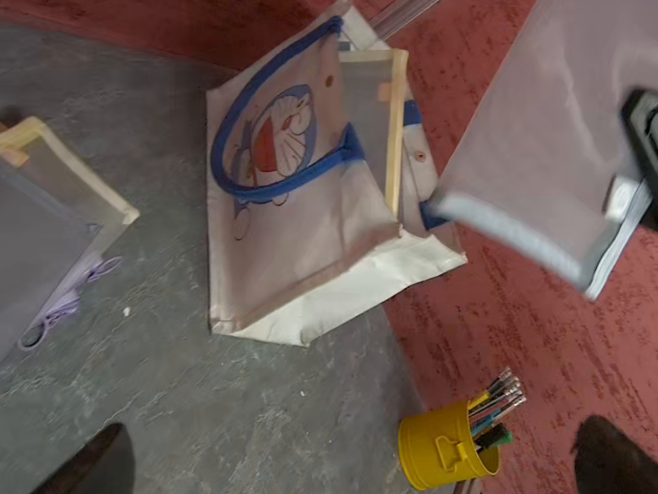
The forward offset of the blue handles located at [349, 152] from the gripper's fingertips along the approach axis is 30.7 centimetres.
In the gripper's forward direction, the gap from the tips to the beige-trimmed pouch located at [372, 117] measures 43.5 centimetres.
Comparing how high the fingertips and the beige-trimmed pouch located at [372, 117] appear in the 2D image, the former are lower.
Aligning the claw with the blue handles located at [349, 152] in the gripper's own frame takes 0.6 centimetres left and 6.6 centimetres down.
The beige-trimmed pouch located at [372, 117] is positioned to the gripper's right.
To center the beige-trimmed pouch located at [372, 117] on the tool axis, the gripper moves 1.9 centimetres right and 7.9 centimetres down.
